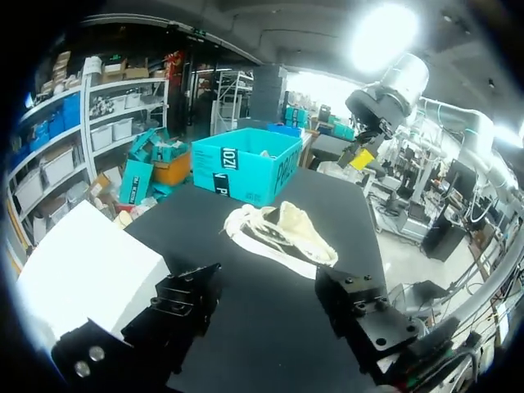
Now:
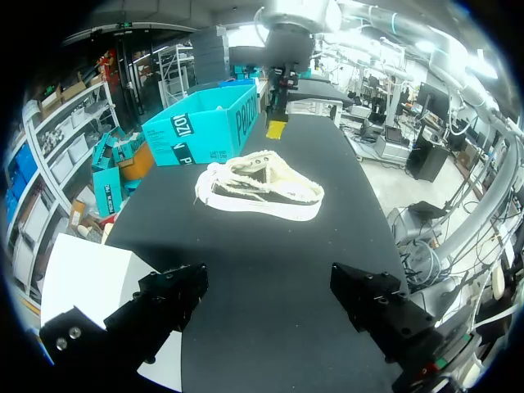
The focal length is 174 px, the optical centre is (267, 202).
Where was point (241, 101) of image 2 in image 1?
[287, 153]
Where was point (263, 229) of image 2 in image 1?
[275, 276]
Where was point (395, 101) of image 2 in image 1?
[425, 176]
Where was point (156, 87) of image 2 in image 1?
[210, 104]
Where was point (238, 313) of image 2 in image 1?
[230, 338]
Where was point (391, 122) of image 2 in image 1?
[418, 197]
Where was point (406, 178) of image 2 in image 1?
[419, 256]
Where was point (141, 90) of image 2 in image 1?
[195, 101]
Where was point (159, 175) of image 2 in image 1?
[193, 194]
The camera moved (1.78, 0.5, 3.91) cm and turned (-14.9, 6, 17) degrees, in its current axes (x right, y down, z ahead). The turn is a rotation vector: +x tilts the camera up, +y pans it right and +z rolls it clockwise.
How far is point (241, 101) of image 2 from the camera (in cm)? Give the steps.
In image 1: (287, 153)
Lens distortion: too large to triangulate
Estimated depth: about 44.6 cm
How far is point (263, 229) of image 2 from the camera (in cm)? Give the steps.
In image 1: (275, 276)
Lens distortion: small
Without the rotation = (275, 276) rotated by (14.9, -6, -17) degrees = (270, 225)
Disparity in x = 270 - 263 = 7 px, too small to triangulate
Estimated depth: about 31.9 cm
